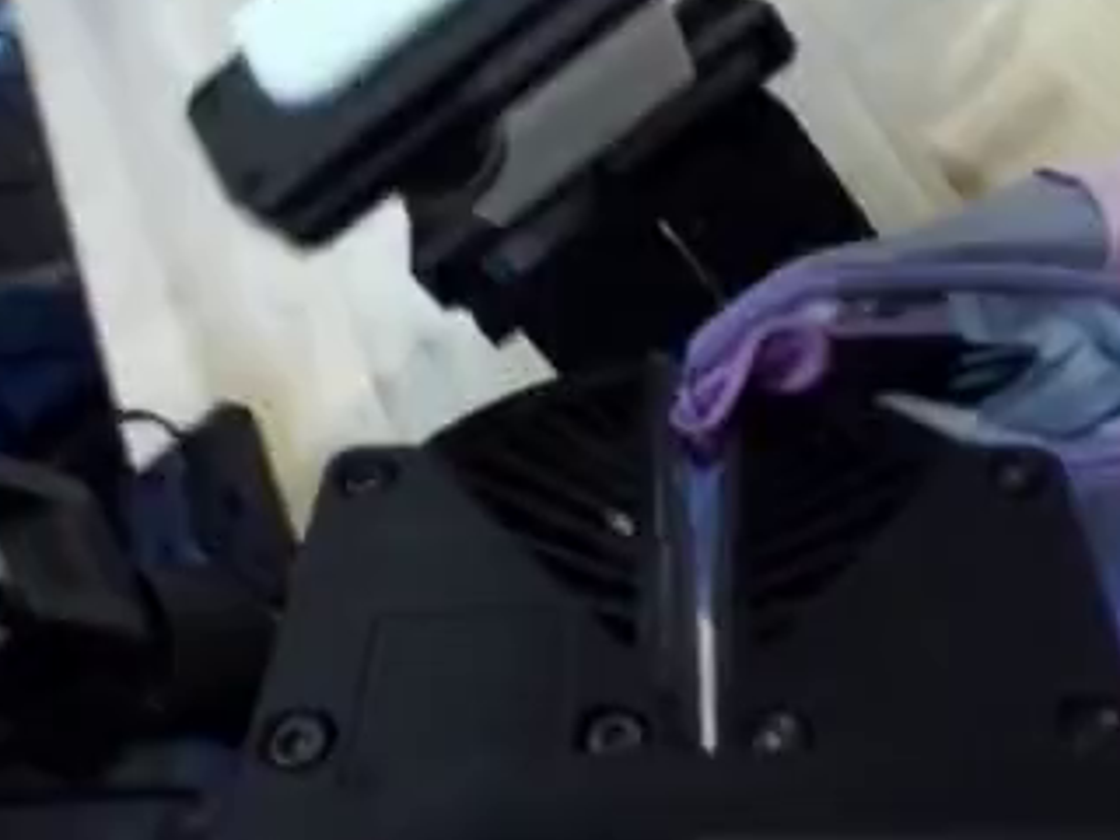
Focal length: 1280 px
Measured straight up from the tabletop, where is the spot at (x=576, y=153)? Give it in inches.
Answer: It's 6.8 inches up.
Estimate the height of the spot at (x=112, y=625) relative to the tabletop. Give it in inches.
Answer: It's 4.4 inches up.
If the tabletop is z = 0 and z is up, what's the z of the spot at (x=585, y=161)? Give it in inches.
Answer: It's 6.6 inches up.
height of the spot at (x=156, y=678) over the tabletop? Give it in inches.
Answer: Its height is 3.4 inches.
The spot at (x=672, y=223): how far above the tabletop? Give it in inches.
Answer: It's 5.5 inches up.
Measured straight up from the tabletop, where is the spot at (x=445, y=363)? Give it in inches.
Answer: It's 0.0 inches up.
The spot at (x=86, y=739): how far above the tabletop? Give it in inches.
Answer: Its height is 4.0 inches.
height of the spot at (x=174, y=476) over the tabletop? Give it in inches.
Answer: It's 0.6 inches up.
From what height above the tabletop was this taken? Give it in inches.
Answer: It's 15.1 inches up.
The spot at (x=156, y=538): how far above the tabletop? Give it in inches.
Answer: Its height is 0.6 inches.
